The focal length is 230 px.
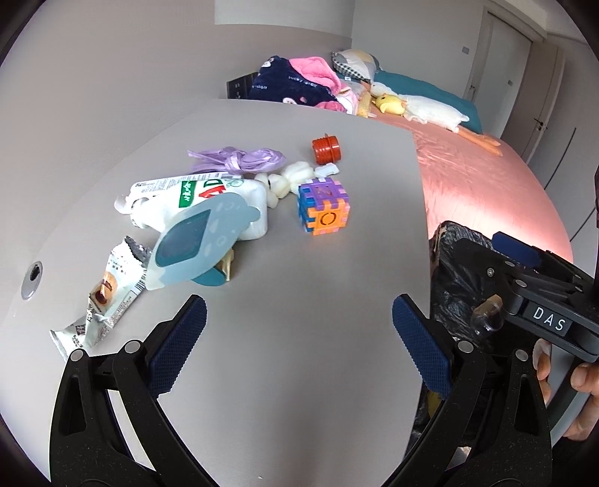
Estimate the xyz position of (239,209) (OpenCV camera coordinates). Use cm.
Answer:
(-4.0, -1.9, 14.8)

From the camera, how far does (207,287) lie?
18.1 centimetres

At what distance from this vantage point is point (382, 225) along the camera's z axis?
0.791ft

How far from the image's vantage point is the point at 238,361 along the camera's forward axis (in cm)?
14.6

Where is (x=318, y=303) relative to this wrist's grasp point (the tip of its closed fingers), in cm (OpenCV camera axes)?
(1.4, 1.8, 5.0)

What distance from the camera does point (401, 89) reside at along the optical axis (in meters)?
1.400

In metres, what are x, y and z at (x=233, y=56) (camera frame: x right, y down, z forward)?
(-0.189, -0.508, 0.478)

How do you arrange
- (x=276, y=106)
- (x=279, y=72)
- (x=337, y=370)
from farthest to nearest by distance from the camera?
(x=279, y=72) > (x=276, y=106) > (x=337, y=370)

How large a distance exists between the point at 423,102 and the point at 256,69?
1.272m

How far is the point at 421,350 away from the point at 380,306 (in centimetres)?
10.9

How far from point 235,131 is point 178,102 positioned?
0.619 ft

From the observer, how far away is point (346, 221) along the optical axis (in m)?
0.240

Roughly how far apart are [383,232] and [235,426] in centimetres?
22.4

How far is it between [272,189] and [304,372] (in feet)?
0.578

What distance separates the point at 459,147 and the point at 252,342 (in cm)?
154.9

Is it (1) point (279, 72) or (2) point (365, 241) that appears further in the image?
(1) point (279, 72)

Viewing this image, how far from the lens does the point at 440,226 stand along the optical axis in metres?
0.370

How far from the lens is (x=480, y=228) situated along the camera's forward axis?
31.52 inches

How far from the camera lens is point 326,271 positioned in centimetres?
20.0

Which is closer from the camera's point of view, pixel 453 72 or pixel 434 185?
pixel 434 185

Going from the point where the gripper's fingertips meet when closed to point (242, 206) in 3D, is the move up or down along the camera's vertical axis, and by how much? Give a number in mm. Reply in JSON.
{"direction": "up", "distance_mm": 56}

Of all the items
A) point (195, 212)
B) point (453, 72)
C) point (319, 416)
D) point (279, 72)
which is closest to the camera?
point (319, 416)

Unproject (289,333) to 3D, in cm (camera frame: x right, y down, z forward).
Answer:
(-0.8, 7.1, 16.3)

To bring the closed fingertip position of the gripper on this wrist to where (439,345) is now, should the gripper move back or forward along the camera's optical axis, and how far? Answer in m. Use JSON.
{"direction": "back", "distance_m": 0.066}

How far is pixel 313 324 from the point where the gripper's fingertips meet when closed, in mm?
51

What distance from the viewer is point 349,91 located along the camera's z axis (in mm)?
839

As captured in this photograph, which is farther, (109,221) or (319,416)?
(109,221)
